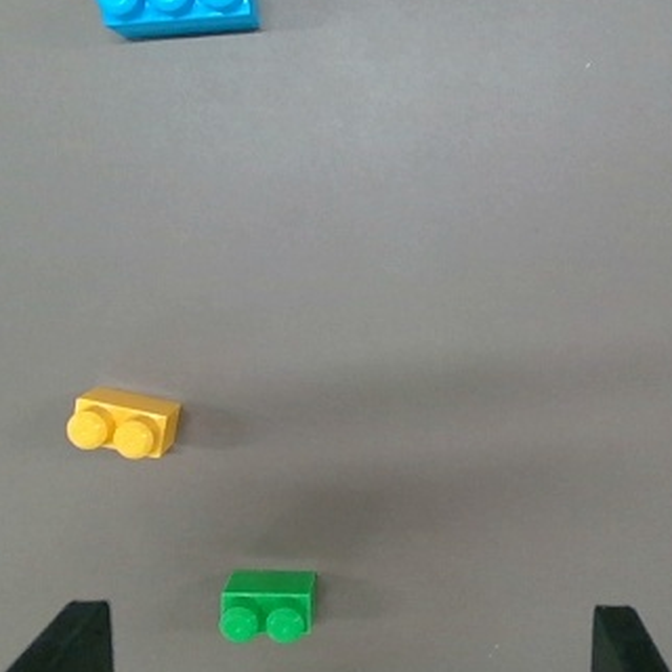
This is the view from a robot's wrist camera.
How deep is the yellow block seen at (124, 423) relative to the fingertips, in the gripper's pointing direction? 37.5 centimetres.
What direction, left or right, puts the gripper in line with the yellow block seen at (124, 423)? Left.
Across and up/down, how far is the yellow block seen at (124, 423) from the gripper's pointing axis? Left by 17.9 centimetres, down by 4.2 centimetres.
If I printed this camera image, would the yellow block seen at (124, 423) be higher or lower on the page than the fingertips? Higher.
